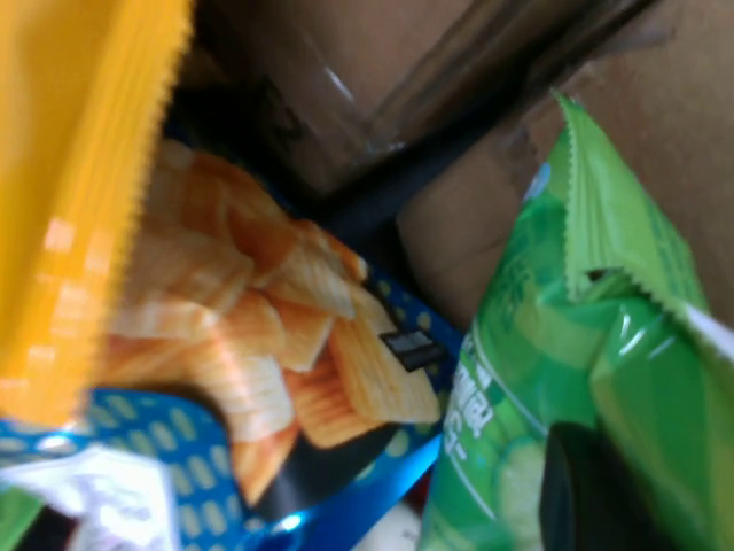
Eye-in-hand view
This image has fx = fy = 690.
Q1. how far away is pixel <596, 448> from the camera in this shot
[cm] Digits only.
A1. 10.4

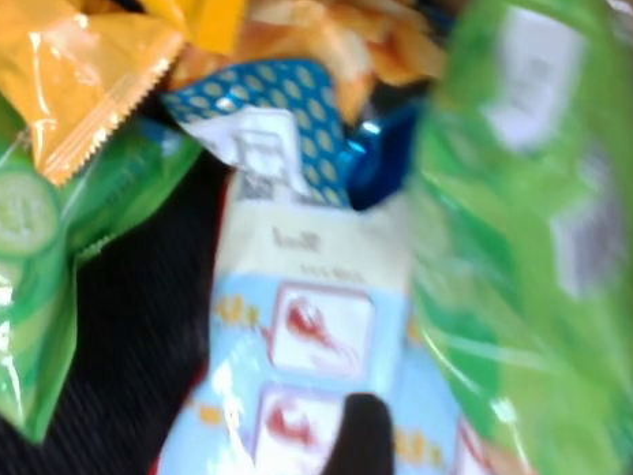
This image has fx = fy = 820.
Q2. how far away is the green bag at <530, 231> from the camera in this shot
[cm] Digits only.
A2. 24.8

